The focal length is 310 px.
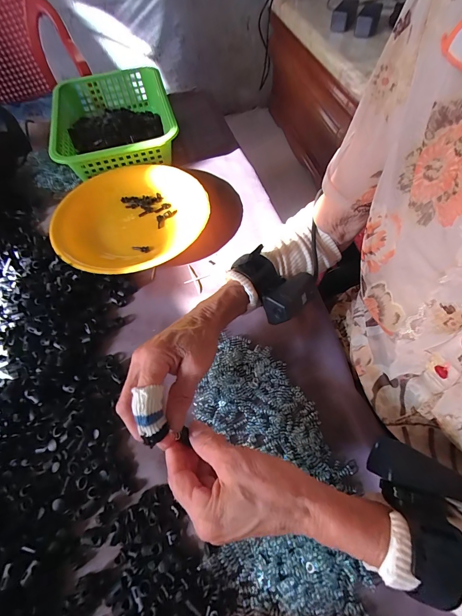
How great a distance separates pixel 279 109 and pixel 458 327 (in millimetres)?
1700

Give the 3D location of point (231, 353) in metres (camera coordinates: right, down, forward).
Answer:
(0.002, 0.056, 0.386)

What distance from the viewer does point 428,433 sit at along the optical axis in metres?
0.30

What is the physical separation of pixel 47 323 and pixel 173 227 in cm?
23.7

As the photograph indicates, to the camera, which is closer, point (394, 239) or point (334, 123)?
point (394, 239)

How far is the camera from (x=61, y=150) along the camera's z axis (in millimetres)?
579

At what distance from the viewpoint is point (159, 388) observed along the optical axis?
244mm

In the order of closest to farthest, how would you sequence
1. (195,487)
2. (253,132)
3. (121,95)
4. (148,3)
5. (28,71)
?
1. (195,487)
2. (121,95)
3. (28,71)
4. (148,3)
5. (253,132)

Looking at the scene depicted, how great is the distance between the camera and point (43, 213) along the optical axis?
21.82 inches

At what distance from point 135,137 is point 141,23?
1095 millimetres

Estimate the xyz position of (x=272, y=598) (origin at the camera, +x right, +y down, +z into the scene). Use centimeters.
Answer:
(3.7, 25.3, 27.5)

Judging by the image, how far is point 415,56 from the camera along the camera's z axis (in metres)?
0.18

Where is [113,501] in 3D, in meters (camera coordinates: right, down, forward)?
(-0.121, 0.199, 0.326)

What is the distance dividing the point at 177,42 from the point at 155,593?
1810 mm

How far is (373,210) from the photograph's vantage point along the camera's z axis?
0.26 metres

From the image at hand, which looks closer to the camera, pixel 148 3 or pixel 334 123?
pixel 334 123

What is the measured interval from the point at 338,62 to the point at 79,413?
3.550 ft

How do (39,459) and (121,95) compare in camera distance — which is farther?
(121,95)

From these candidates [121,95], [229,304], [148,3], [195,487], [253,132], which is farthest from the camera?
[253,132]

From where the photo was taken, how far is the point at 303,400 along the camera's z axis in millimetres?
358

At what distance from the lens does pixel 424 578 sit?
0.627 ft

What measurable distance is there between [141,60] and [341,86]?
1009 mm

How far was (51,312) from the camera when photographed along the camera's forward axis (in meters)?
0.41
